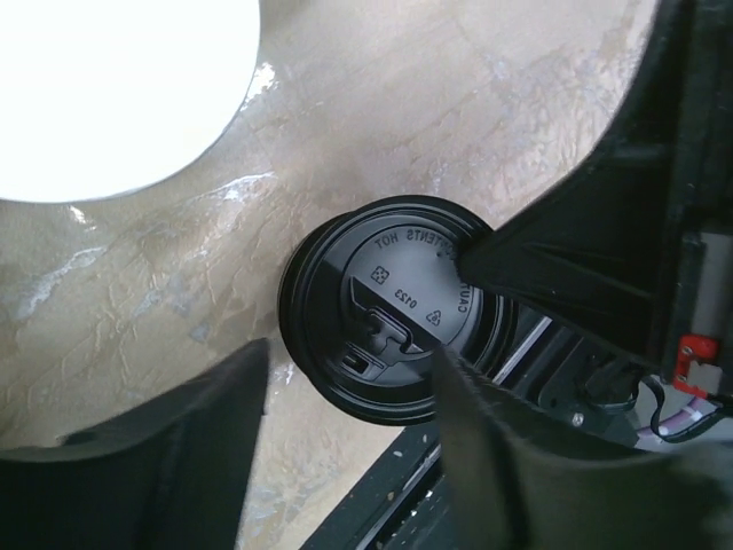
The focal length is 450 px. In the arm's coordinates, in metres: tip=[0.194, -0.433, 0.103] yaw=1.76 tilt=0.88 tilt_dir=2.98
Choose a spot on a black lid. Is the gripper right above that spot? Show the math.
Black lid: at (375, 297)
Spot straight below the gripper: (322, 338)
Error right in the picture ≈ 0.020 m
Error up in the picture ≈ 0.016 m
Picture right, in the arm's axes = (cos(yaw), sin(yaw)) = (cos(1.76), sin(1.76)) = (-0.188, 0.982)
Picture up, in the arm's axes = (-sin(yaw), cos(yaw)) = (-0.982, -0.188)
Move = error right × picture right + error up × picture up = 0.020 × (-0.188, 0.982) + 0.016 × (-0.982, -0.188) = (-0.019, 0.017) m
New position = tip + move = (0.194, -0.433) + (-0.019, 0.017) = (0.175, -0.416) m
Length of the move = √((-0.019)² + 0.017²) = 0.025 m
Lined up (within 0.02 m)? 0.025 ≥ 0.02, so no
